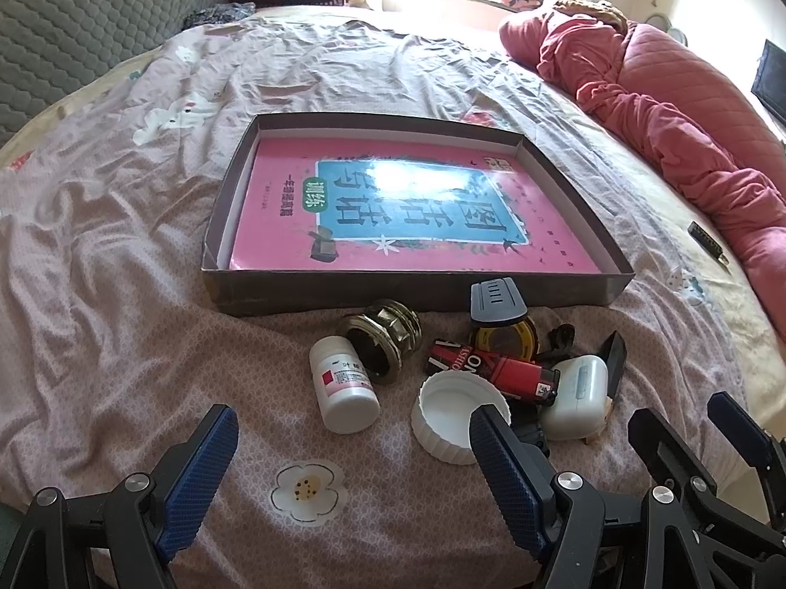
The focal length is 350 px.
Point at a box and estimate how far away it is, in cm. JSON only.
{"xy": [335, 210], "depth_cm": 26.2}
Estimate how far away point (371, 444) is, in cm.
16.5
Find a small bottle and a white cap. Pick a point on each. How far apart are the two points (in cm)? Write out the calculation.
Small bottle: pixel (348, 403), depth ~ 15.3 cm
White cap: pixel (449, 396), depth ~ 17.9 cm
Gap across the image ~ 5.3 cm
Depth gap = 17.9 - 15.3 = 2.6 cm
Straight-line distance = sqrt(gap across the image**2 + depth gap**2) = sqrt(5.3**2 + 2.6**2) = 5.9 cm
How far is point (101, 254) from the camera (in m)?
0.216
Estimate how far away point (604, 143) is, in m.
0.519
